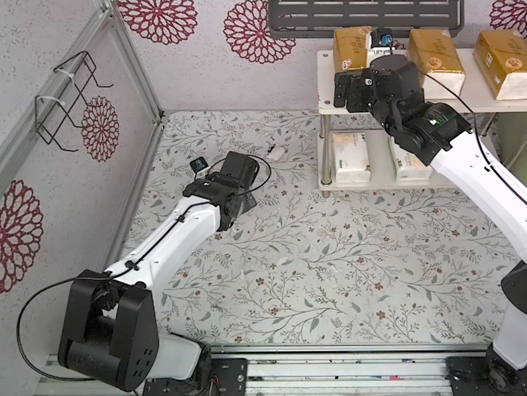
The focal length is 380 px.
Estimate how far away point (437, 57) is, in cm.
74.2
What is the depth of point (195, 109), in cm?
126.8
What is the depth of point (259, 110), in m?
1.26
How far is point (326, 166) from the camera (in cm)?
92.7
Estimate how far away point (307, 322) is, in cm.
82.9
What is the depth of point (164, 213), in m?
1.00
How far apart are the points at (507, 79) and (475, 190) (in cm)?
32.8
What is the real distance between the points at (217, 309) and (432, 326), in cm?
47.9
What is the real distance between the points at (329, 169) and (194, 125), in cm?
52.0
